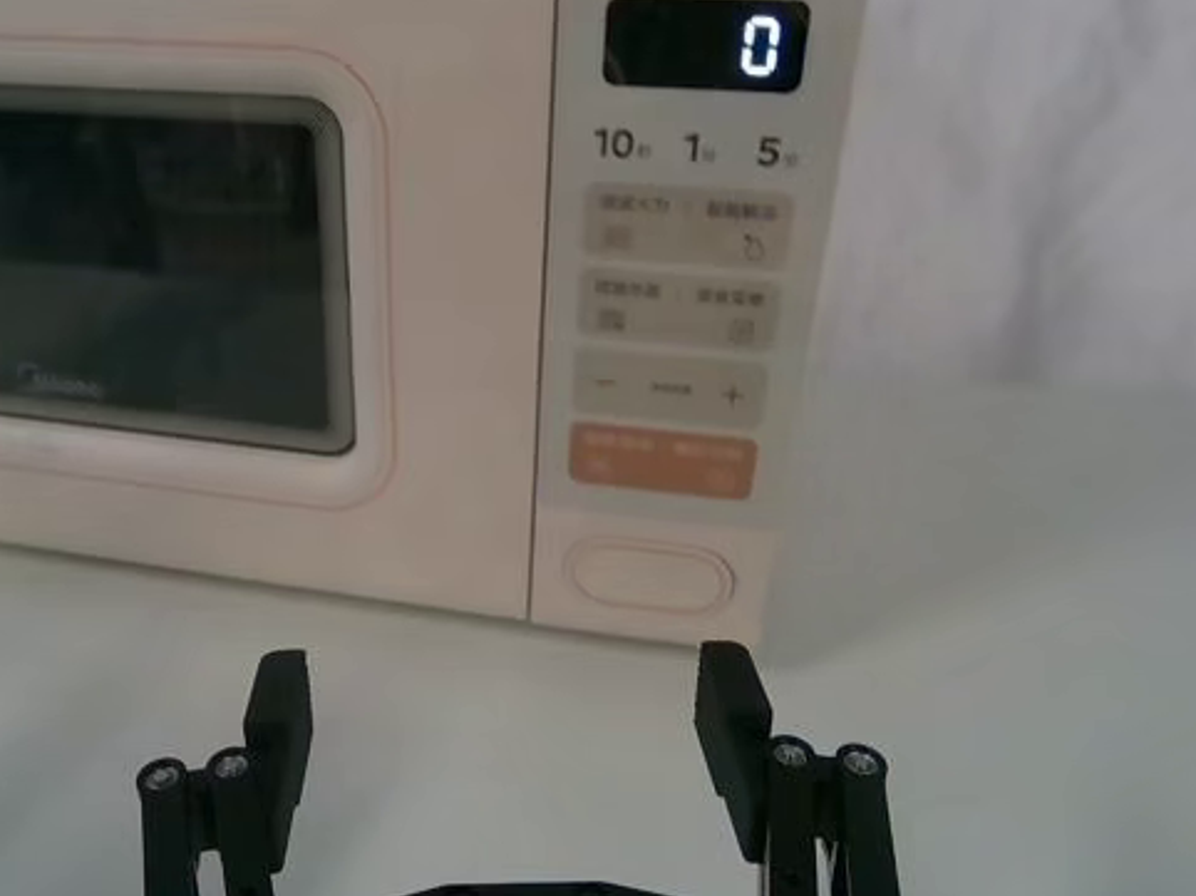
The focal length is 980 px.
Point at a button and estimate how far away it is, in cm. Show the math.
Pixel: (626, 574)
Edges: (565, 568), (733, 585)
Span in the image = √((733 - 565)² + (585 - 568)²) = 169 px
Actual span ≈ 5.7 cm
Distance from the camera = focal length × actual span / span in the image = 980 × 5.7 / 169 = 33.1 cm
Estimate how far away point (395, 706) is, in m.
0.334
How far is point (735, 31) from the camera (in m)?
0.255
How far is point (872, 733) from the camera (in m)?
0.327
